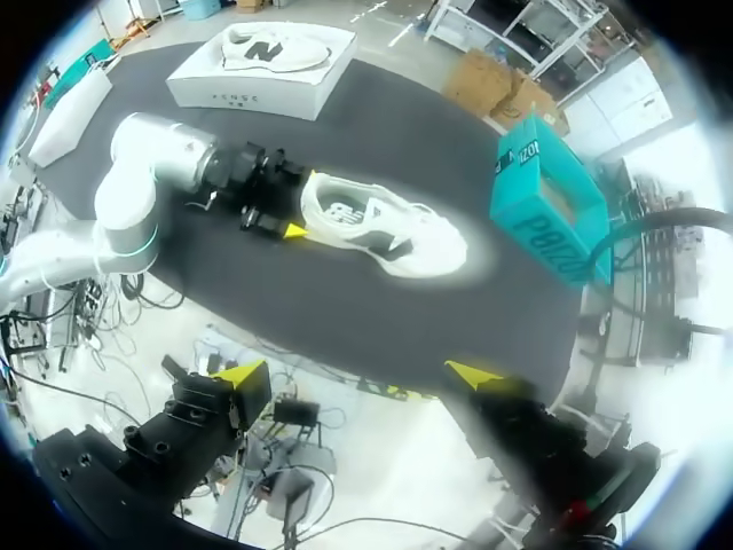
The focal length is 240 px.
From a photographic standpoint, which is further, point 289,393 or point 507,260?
point 289,393

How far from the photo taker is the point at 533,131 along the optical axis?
359 millimetres

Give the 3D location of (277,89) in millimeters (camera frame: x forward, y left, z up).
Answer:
(333, 152, 352)

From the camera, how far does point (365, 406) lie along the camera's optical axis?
1.11 m

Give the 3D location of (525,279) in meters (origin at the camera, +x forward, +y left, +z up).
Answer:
(0.484, -0.401, -0.003)

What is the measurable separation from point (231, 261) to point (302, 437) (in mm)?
949

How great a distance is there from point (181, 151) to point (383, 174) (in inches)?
14.02

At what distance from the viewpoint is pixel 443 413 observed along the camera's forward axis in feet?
3.96

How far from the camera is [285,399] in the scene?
945 millimetres

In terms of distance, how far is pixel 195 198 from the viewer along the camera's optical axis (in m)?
0.34

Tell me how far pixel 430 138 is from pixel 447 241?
280 mm

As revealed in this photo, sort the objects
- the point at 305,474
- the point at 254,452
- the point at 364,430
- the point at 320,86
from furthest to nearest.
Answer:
the point at 364,430
the point at 254,452
the point at 305,474
the point at 320,86

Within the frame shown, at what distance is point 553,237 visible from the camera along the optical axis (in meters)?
0.40

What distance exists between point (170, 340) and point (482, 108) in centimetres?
257.3

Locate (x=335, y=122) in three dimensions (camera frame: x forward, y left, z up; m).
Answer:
(0.426, 0.050, 0.323)

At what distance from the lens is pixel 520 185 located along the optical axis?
380 millimetres

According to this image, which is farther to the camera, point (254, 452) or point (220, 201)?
point (254, 452)

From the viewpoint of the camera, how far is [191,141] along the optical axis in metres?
0.24

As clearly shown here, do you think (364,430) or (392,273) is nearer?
(392,273)

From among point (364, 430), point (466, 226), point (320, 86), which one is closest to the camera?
point (320, 86)

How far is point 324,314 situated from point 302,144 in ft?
1.05

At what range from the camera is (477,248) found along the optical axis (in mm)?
459

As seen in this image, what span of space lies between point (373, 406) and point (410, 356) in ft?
2.88
